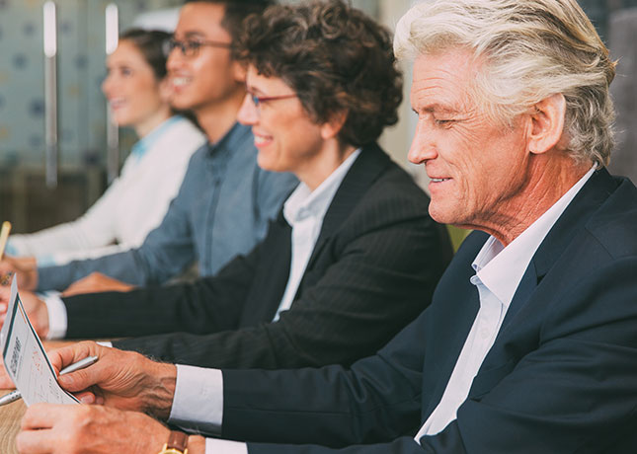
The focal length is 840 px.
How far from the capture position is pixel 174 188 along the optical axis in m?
3.26

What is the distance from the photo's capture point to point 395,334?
168 centimetres

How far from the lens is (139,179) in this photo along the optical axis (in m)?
3.41

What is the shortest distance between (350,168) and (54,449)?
1.08 metres

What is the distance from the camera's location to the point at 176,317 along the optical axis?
6.82 ft

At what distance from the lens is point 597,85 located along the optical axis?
112 centimetres

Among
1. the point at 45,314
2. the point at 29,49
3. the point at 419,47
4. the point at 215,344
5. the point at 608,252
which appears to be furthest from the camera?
the point at 29,49

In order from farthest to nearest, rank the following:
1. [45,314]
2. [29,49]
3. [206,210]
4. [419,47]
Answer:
[29,49] > [206,210] > [45,314] > [419,47]

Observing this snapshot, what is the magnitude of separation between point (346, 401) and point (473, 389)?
33 centimetres

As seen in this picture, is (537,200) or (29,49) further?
(29,49)

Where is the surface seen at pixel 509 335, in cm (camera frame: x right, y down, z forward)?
(24, 14, 106)

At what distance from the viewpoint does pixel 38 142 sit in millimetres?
5309

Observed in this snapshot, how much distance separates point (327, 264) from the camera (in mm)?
1751

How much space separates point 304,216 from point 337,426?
70 centimetres

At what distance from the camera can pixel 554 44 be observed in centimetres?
110

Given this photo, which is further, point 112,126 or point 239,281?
point 112,126

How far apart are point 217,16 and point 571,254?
6.56ft

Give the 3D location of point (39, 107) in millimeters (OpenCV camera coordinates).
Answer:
(-1749, -753, 5266)

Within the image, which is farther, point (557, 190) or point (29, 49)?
point (29, 49)

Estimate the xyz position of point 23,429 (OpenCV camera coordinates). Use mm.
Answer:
(-364, 250, 1033)

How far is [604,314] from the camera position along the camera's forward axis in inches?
38.1

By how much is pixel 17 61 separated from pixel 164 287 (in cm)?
361

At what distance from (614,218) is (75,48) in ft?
15.5
